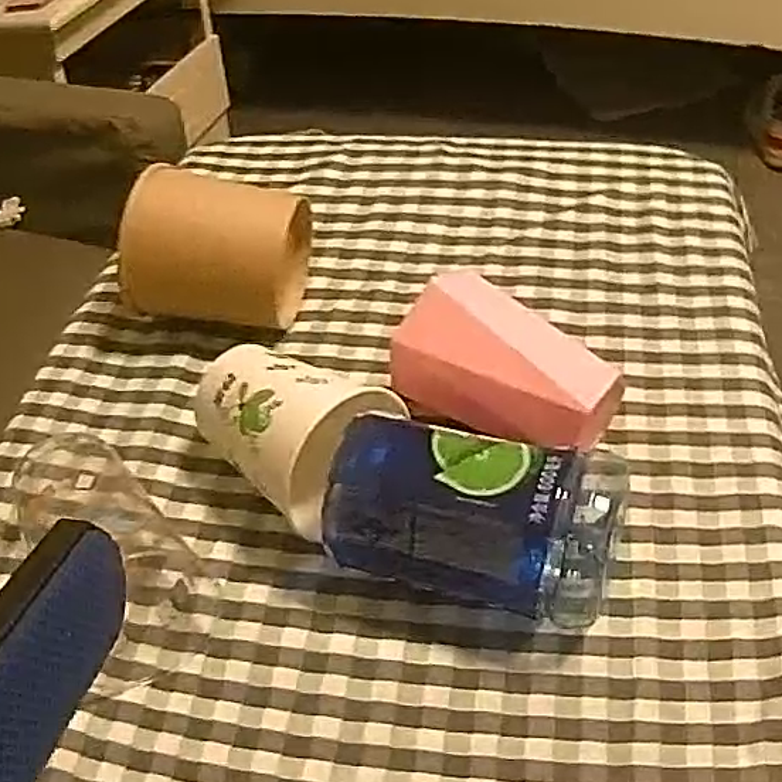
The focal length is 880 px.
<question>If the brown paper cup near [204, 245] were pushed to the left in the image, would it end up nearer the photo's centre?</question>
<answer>No.</answer>
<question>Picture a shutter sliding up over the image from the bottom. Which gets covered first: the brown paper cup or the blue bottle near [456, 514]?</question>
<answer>The blue bottle.</answer>
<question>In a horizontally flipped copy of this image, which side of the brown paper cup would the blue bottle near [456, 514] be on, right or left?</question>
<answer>Left.</answer>
